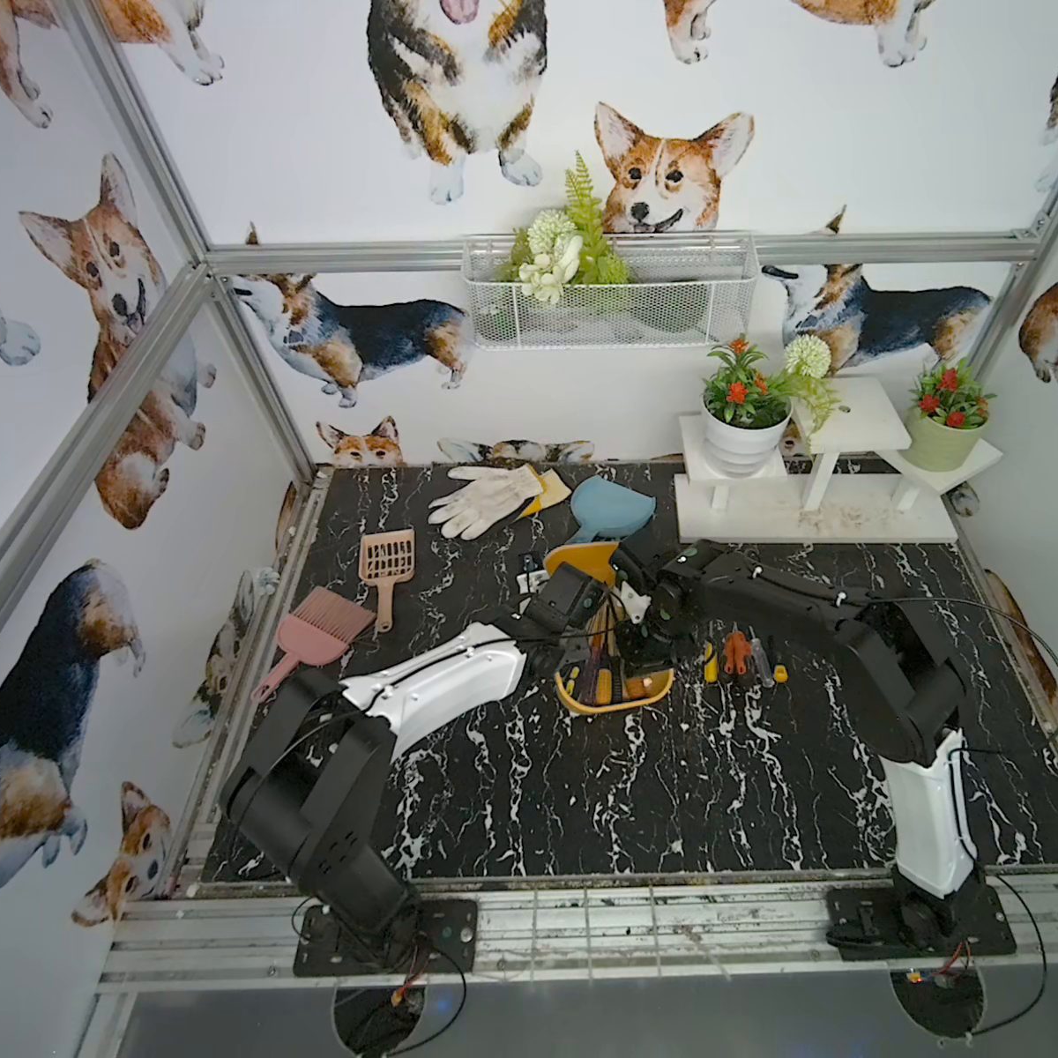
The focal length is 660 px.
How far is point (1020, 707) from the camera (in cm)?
93.7
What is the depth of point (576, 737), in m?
0.908
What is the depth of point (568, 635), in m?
0.719
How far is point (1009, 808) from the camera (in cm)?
84.3
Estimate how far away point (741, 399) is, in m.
0.888
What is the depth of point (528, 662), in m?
0.629
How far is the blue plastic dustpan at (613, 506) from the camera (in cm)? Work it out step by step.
True size ≈ 15.1 cm
Edges: (571, 506), (655, 506)
Size in the image = 655 − 571 = 84 px
Depth = focal length × true size ÷ size in the image = 660 × 15.1 ÷ 84 = 118.6 cm
